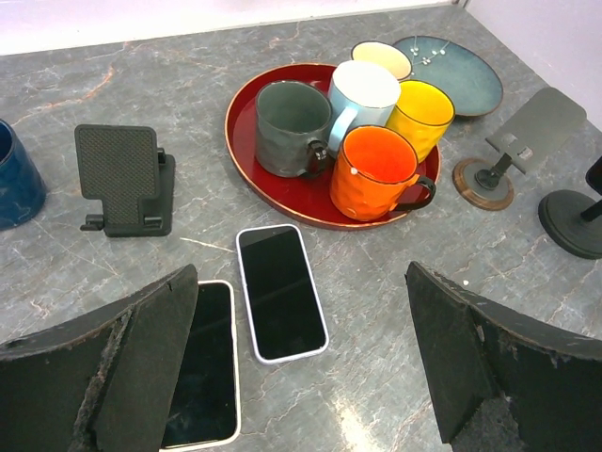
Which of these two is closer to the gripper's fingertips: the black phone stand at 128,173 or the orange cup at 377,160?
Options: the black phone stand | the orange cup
the black phone stand
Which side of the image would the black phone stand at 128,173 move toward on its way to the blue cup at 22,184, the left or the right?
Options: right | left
left
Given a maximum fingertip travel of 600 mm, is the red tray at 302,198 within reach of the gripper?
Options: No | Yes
Yes
